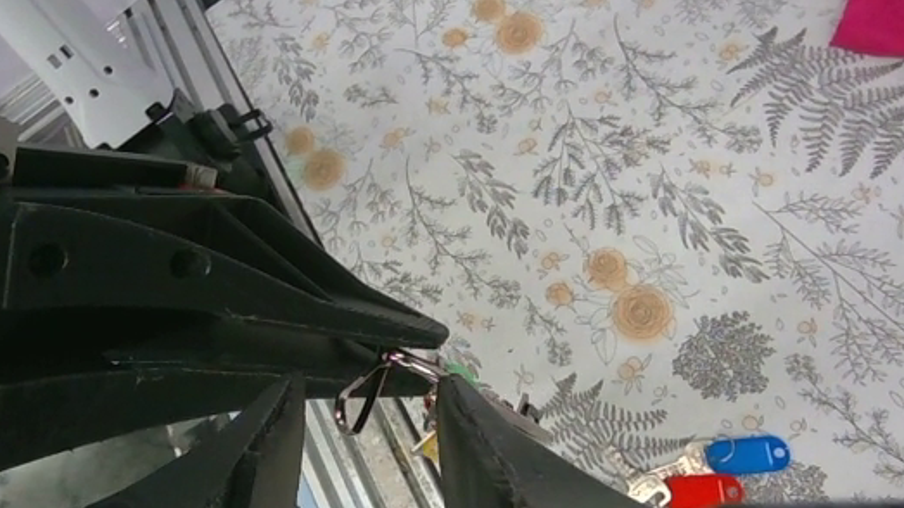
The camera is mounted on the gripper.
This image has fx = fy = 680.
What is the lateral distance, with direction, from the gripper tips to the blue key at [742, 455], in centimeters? right: 23.1 cm
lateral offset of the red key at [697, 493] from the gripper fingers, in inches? right: 8.0 in
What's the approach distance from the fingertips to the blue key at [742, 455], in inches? around 4.5 in
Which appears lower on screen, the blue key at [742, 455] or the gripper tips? the blue key at [742, 455]
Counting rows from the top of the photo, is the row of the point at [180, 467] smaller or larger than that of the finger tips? larger
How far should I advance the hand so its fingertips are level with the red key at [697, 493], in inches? around 3.8 in
